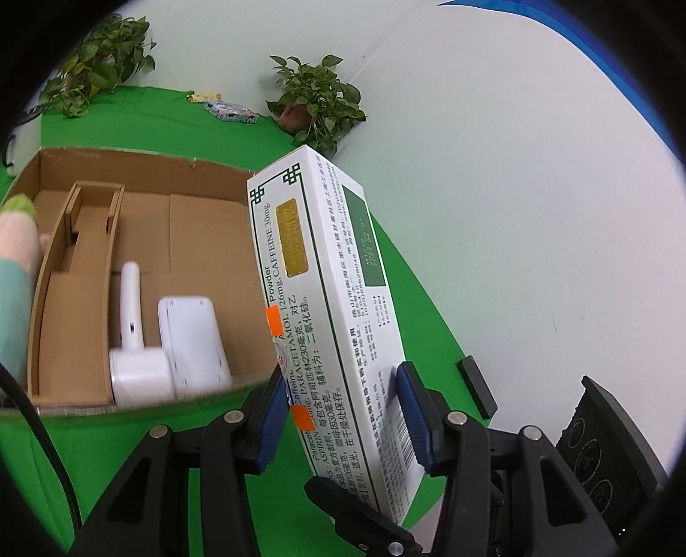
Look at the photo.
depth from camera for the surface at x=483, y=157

22.8 inches

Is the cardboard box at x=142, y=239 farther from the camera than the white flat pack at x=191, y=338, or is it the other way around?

the cardboard box

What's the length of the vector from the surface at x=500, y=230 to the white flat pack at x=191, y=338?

26.9 inches

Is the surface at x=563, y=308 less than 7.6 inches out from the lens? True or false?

false

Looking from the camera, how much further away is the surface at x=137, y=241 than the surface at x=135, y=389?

4.9 inches

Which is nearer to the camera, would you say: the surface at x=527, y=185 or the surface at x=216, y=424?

the surface at x=216, y=424

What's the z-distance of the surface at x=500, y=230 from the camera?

22.6 inches

